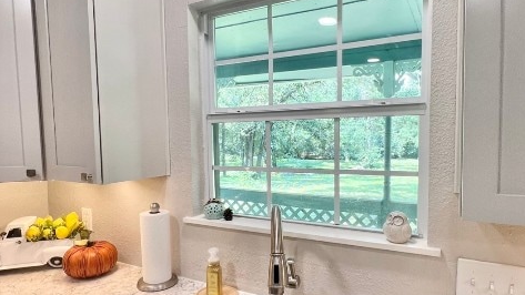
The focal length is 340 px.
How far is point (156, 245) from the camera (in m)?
1.311
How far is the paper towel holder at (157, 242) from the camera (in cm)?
132.5
